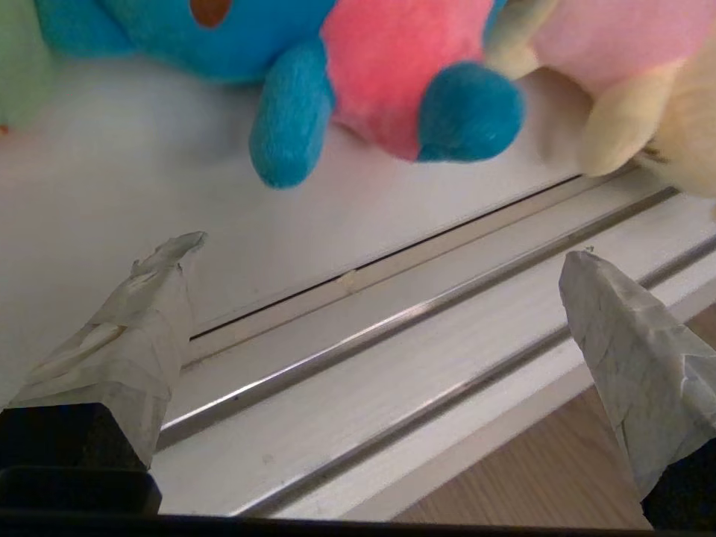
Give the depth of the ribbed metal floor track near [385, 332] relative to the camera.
Looks like 23.1 cm.
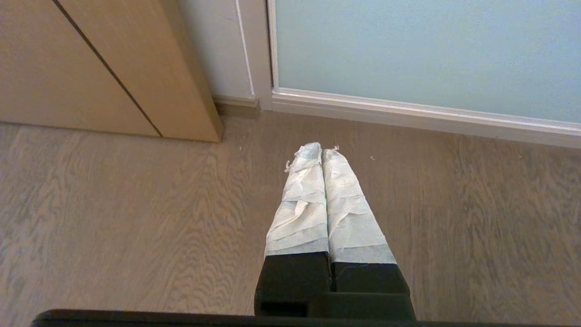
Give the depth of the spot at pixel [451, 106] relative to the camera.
Looks like 76.8 cm.
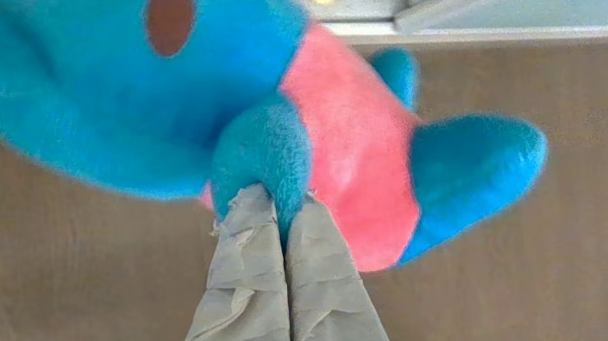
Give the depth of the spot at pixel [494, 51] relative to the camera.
Looks like 111.3 cm.
